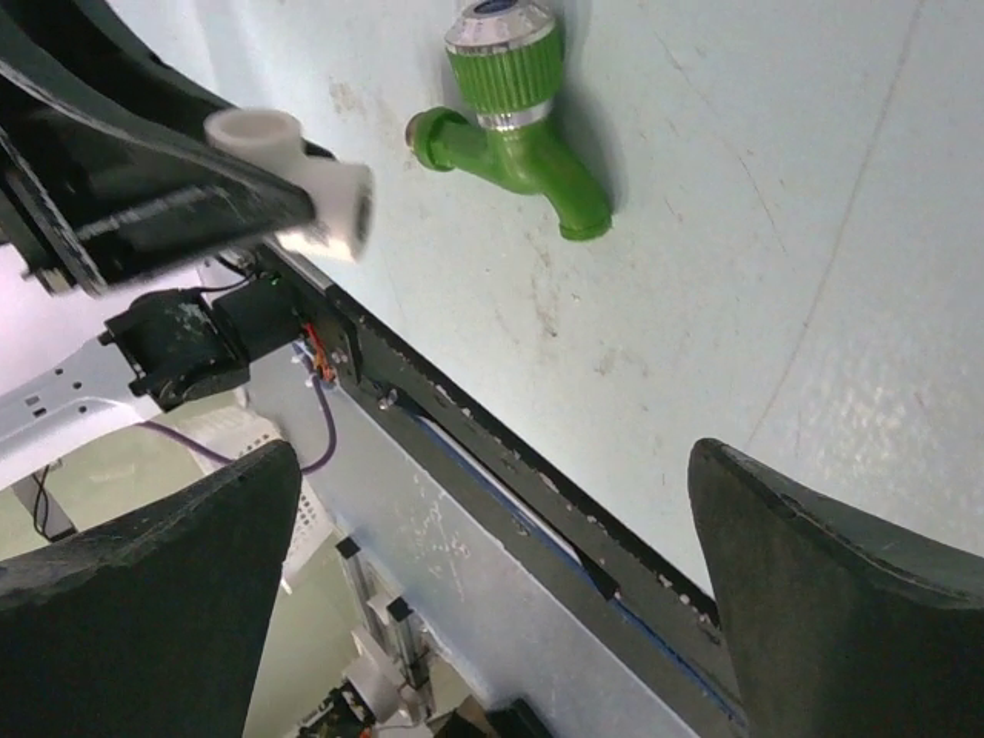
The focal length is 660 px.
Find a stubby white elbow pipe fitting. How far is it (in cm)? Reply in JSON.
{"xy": [255, 134], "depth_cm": 23.9}
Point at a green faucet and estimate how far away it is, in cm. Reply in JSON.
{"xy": [505, 37], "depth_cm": 21.8}
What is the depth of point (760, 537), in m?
0.107
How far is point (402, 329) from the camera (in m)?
0.466
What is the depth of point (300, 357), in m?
0.682
